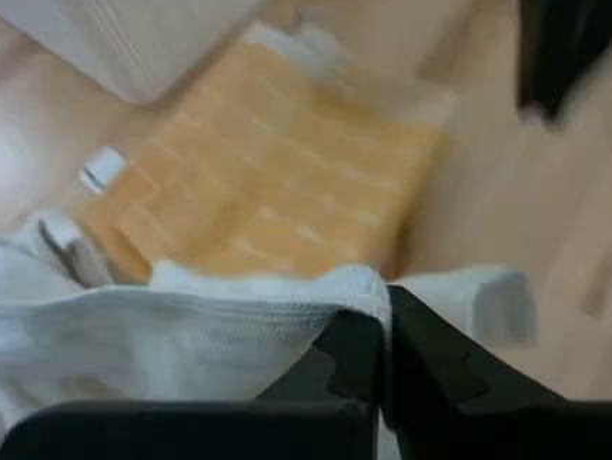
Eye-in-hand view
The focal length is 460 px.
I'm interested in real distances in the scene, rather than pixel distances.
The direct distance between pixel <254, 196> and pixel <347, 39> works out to 199 millimetres.
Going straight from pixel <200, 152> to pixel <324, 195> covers 98 millimetres.
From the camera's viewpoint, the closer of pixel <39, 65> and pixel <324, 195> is pixel <324, 195>.
